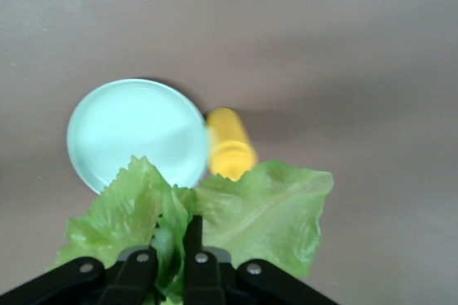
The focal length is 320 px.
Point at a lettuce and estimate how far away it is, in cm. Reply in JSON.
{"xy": [263, 215], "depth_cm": 15.1}
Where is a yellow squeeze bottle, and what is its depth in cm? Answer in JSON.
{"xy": [232, 154], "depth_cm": 32.4}
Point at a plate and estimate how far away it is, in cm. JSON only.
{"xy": [137, 117], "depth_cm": 46.1}
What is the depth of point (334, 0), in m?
0.41
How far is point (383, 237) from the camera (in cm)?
53.9
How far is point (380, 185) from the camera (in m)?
0.51
